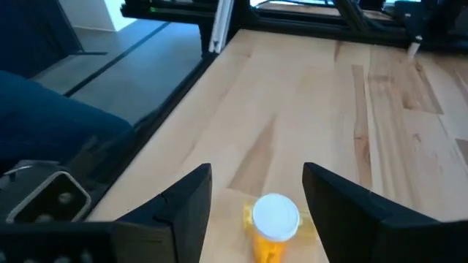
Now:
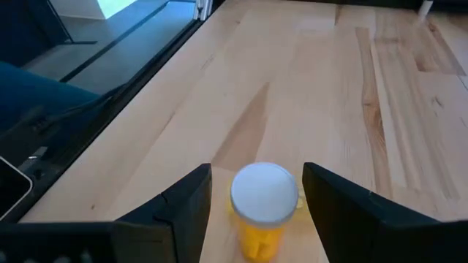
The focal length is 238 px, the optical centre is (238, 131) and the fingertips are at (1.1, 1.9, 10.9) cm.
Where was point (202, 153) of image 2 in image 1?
[220, 176]
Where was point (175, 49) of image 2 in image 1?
[194, 79]
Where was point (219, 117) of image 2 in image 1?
[234, 145]
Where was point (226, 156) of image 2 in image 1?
[240, 181]
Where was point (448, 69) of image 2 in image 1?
[429, 107]
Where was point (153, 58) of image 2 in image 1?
[176, 89]
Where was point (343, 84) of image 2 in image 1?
[338, 119]
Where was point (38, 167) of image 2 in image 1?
[90, 185]
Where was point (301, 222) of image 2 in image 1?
[301, 236]
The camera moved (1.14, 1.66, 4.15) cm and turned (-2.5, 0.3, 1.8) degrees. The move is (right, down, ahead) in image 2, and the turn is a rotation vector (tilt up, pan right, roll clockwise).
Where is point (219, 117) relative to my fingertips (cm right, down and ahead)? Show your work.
In image 1: (234, 145)
Lens distortion: small
With the camera's turn undone = (234, 145) rotated by (2.5, -0.3, -1.8) degrees = (233, 135)
Disparity in y = 135 - 117 = 18 px
Pixels from centre = 135 - 131 = 4 px
Depth = (focal length * move down - pixels from centre * move ahead) / disparity = (238 * 1.66 - 4 * 4.15) / 18 = (395.08 - 16.6) / 18 = 378.48 / 18 = 21.0 cm
Right of the camera = (x - centre x) * depth / focal length = (219 - 238) * 21.0 / 238 = -1.7 cm
Down from the camera = (y - centre y) * depth / focal length = (117 - 131) * 21.0 / 238 = -1.2 cm
Offset = (right, down, depth) - fingertips = (-1.7, -1.2, 21.0) - (1.1, 1.9, 10.9) = (-2.8, -3.1, 10.1) cm
Is that point where the fingertips would close? no
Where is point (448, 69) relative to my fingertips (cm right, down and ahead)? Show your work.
In image 1: (429, 107)
Lens distortion: small
With the camera's turn undone = (429, 107) rotated by (2.5, -0.3, -1.8) degrees = (427, 91)
Disparity in y = 91 - 69 = 22 px
Pixels from centre = 91 - 131 = -40 px
Depth = (focal length * move down - pixels from centre * move ahead) / disparity = (238 * 1.66 - (-40) * 4.15) / 22 = (395.08 - (-166)) / 22 = 561.08 / 22 = 25.5 cm
Right of the camera ≈ 22.8 cm
Down from the camera ≈ -6.8 cm
Offset = (right, down, depth) - fingertips = (22.8, -6.8, 25.5) - (1.1, 1.9, 10.9) = (21.7, -8.7, 14.6) cm
Is that point where the fingertips would close? no
